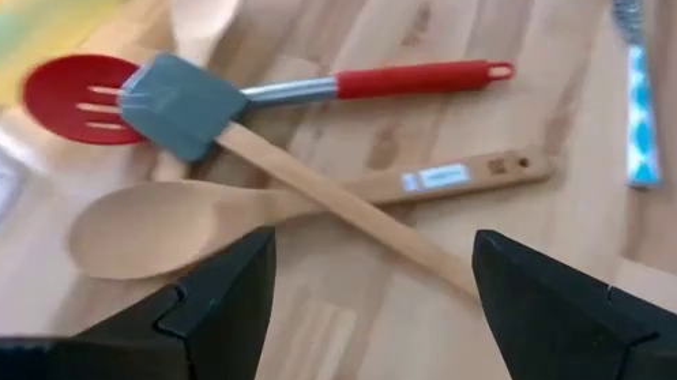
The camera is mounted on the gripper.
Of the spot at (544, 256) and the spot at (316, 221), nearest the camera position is the spot at (544, 256).
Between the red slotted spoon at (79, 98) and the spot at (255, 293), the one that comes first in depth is the spot at (255, 293).
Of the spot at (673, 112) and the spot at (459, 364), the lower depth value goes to the spot at (459, 364).
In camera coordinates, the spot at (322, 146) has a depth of 12.3 inches.
